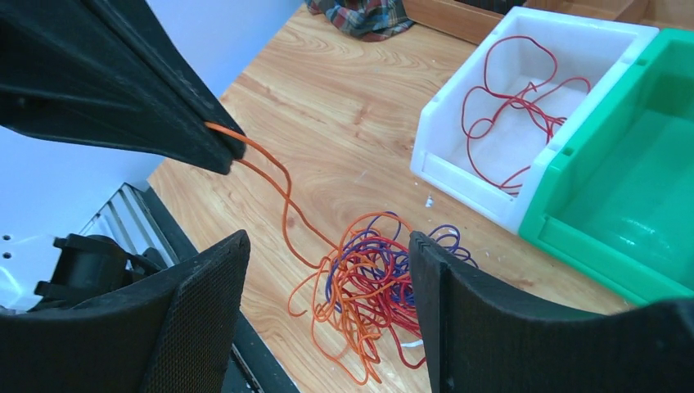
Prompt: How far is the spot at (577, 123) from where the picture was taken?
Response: 0.256 metres, roughly.

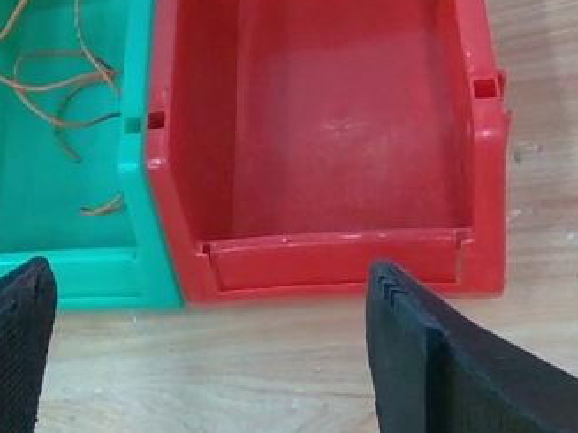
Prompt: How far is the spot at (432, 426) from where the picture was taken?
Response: 0.101 metres, roughly.

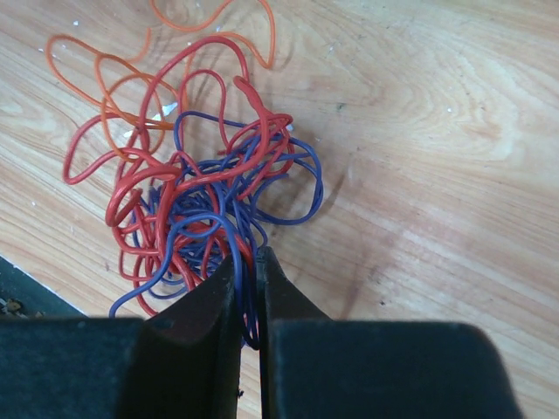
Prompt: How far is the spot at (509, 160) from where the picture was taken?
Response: 0.156 metres, roughly.

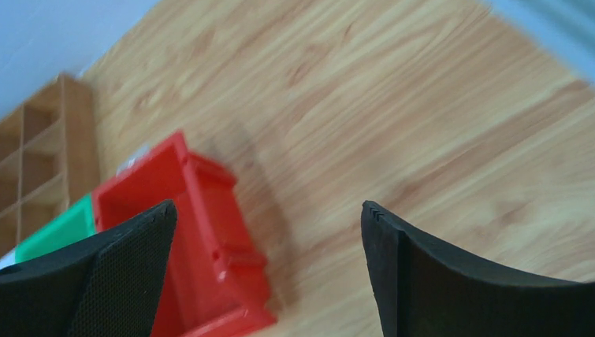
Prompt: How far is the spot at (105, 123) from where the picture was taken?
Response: 0.477 metres, roughly.

